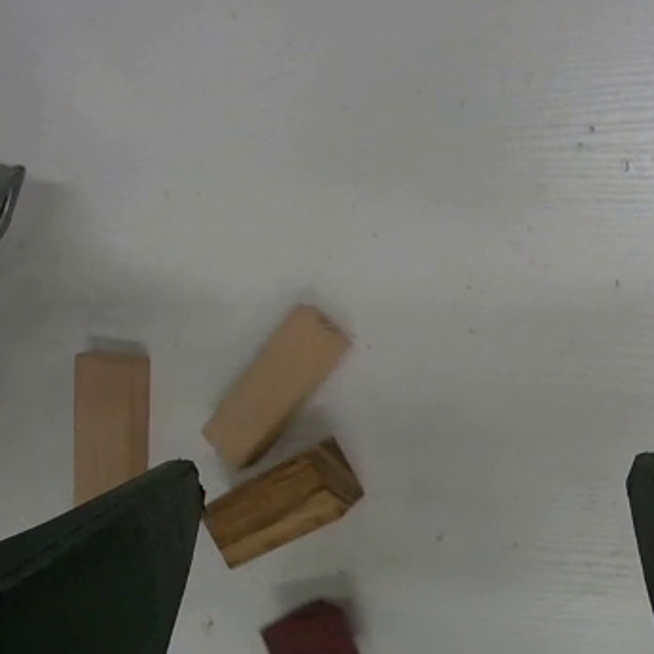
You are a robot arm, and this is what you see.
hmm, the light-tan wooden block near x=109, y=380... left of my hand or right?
Left, no doubt.

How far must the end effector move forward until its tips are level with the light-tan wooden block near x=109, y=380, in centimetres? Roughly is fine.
Still 13 centimetres.

